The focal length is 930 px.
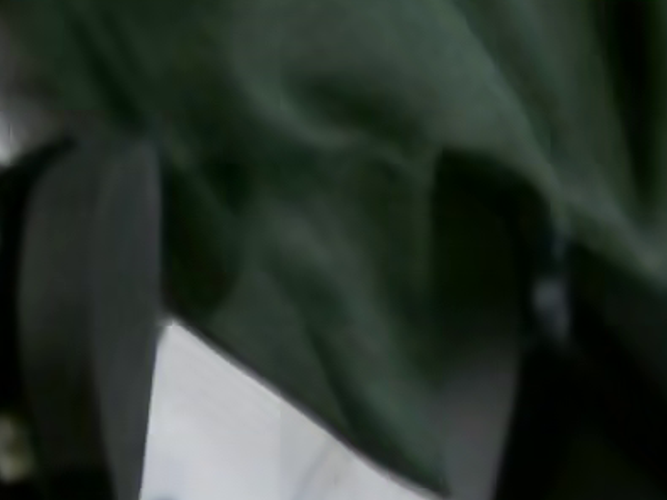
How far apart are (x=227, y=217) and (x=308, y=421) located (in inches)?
1.88

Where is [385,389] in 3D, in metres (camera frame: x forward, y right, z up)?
(0.192, 0.011, -0.029)

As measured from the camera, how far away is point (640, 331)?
80 millimetres

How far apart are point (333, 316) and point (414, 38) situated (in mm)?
55

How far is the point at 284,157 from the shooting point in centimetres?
16.6

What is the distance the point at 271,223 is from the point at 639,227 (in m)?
0.102

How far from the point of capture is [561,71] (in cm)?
20.0

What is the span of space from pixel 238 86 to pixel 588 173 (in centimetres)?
9.2

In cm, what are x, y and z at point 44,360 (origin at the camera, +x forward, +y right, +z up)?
(8.4, -2.7, -1.0)

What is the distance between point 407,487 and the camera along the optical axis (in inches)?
8.09

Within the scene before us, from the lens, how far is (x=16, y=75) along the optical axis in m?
0.135

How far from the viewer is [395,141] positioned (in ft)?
0.584

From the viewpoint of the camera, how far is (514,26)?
0.189 m

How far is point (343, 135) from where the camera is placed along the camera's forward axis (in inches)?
6.74

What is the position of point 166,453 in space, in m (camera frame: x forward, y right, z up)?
(0.168, -0.031, -0.038)

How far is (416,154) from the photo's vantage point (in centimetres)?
18.1
